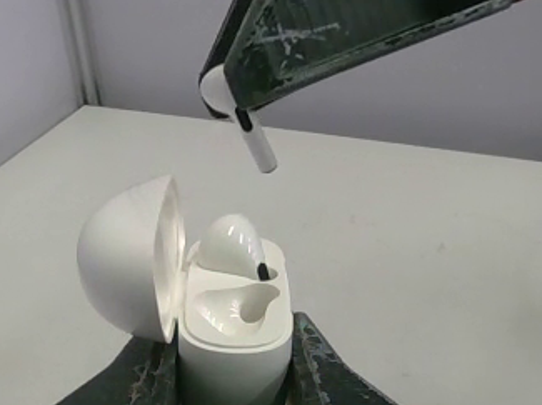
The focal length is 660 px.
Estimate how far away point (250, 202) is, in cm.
70.7
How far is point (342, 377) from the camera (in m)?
0.103
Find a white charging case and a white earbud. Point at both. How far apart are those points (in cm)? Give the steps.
White charging case: at (229, 322), depth ≈ 11.7 cm
White earbud: at (229, 247), depth ≈ 12.9 cm
Difference across the image ≈ 1.3 cm
Depth difference = 12.9 − 11.7 = 1.2 cm
Total distance = √(difference across the image² + depth difference²) = √(1.3² + 1.2²) = 1.8 cm
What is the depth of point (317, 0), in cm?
17.5
